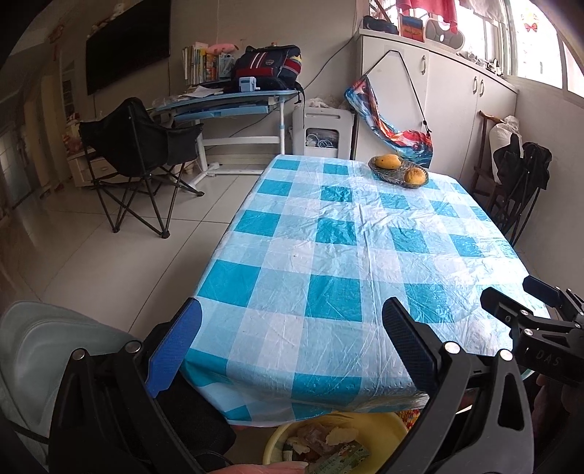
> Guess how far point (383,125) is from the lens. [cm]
106.6 centimetres
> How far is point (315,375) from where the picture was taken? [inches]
6.0 inches
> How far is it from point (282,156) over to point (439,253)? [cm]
40.6 centimetres
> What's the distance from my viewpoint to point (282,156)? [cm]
52.1 centimetres
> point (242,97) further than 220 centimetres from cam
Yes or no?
no
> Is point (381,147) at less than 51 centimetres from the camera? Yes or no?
no
